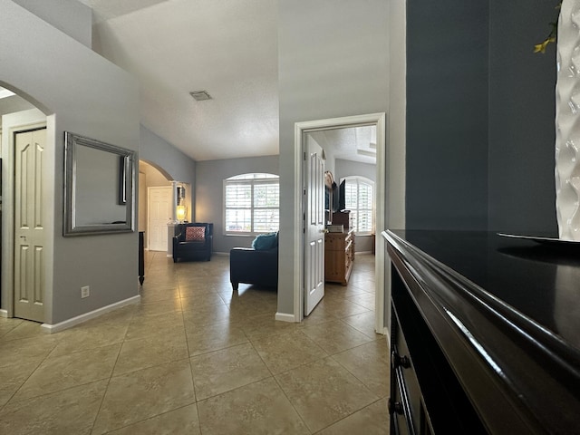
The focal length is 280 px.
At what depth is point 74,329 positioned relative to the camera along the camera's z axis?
8.95 ft

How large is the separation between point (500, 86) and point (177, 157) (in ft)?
24.3

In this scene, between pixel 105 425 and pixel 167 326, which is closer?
pixel 105 425

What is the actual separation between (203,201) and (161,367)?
6.47 m

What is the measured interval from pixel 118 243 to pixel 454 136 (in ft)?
11.6

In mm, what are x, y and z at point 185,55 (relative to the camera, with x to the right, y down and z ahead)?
(-1593, -2461, 4246)

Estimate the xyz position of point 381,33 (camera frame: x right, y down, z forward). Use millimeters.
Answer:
(849, -1719, 2602)

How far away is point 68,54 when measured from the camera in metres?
2.79

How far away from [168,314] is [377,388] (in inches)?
93.1

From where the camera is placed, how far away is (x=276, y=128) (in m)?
6.17

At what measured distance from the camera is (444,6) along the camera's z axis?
124 cm

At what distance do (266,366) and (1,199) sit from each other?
3.33 m

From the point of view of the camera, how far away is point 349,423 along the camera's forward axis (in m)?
1.53

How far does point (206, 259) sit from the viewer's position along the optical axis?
6.95 meters

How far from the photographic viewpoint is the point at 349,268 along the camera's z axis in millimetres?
5168

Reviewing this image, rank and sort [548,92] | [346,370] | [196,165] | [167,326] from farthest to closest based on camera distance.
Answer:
[196,165] > [167,326] > [346,370] > [548,92]

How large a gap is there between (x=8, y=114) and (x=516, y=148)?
4395mm

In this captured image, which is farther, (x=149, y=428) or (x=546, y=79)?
(x=149, y=428)

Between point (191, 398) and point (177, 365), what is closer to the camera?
point (191, 398)

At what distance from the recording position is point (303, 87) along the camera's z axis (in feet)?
9.34

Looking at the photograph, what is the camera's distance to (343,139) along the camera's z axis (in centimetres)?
600

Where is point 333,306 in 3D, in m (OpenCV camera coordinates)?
(0.53, 1.09, 3.41)

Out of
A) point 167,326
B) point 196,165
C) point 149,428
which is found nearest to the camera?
point 149,428
